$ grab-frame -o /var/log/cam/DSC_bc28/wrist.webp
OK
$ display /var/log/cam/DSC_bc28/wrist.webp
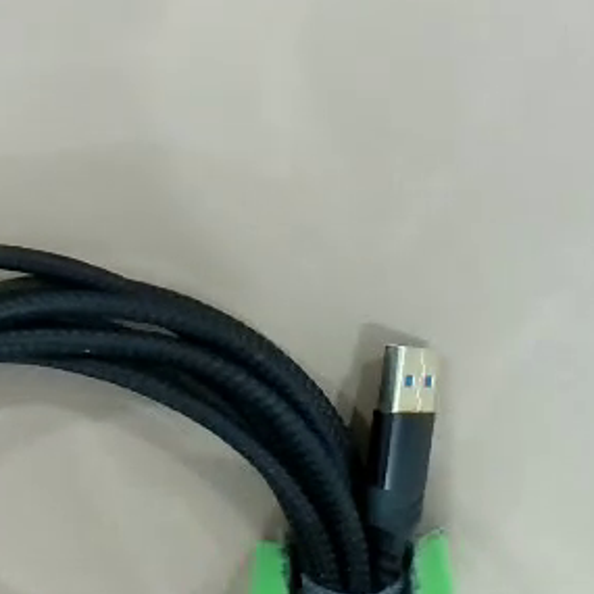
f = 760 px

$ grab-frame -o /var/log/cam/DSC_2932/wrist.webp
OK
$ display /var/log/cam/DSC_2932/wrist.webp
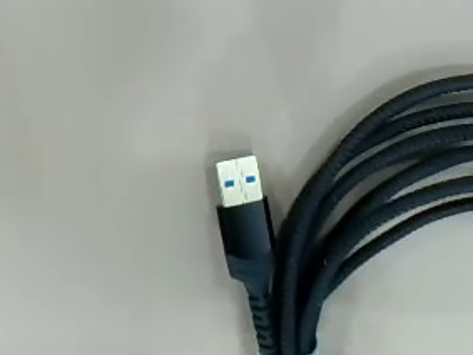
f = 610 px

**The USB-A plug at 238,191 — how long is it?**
approximately 38mm

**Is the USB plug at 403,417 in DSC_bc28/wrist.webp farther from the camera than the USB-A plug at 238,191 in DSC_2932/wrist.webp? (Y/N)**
N

